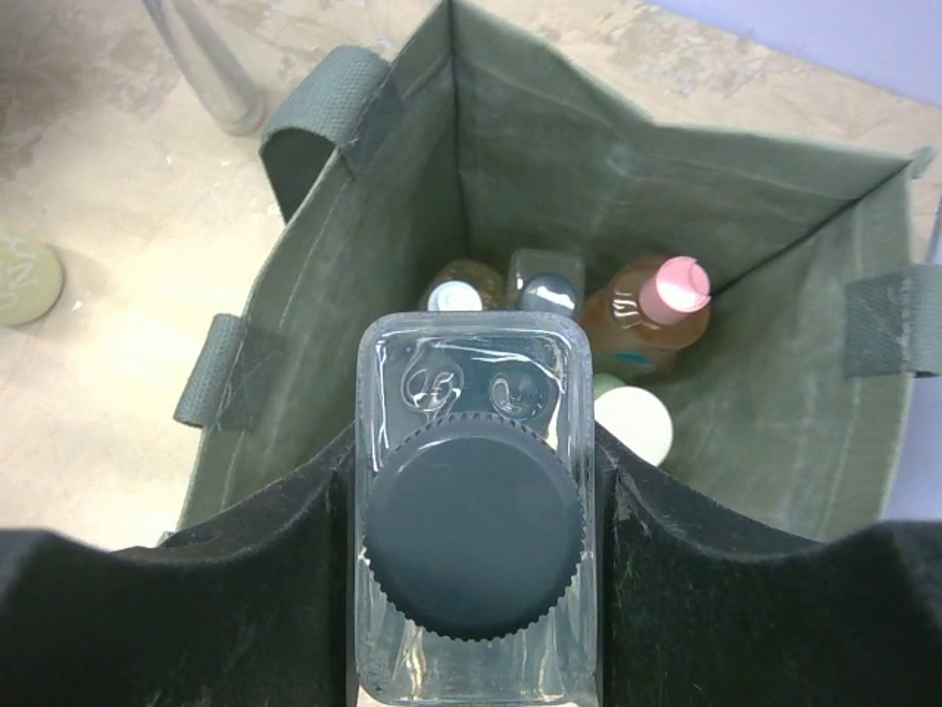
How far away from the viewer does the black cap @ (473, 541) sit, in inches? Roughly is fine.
3 in from the camera.
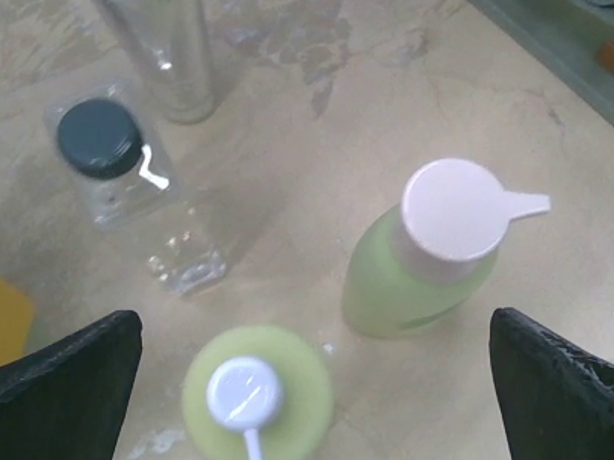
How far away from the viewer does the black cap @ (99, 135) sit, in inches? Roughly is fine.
10 in from the camera.
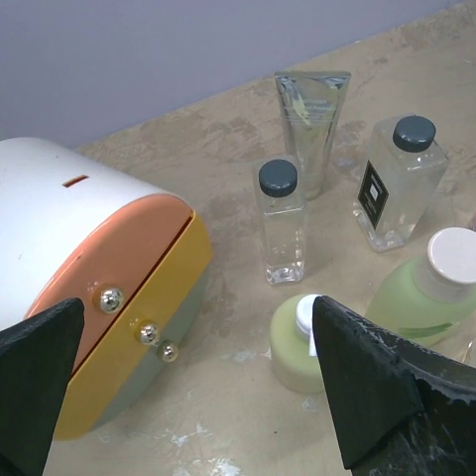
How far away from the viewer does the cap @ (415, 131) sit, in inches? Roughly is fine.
14 in from the camera.
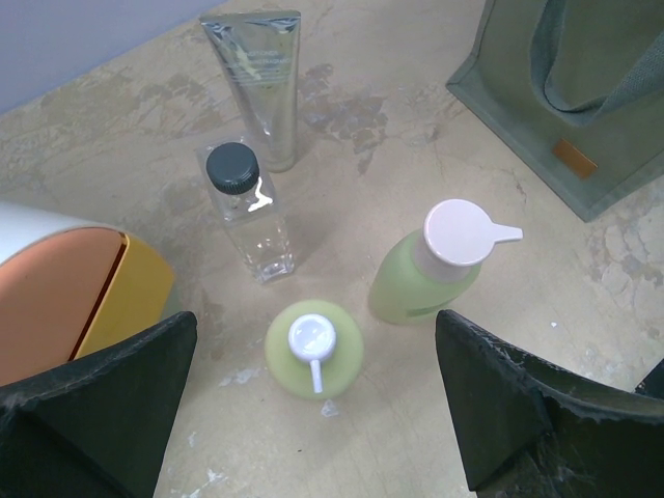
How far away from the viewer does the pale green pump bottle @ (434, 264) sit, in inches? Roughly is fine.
11 in from the camera.
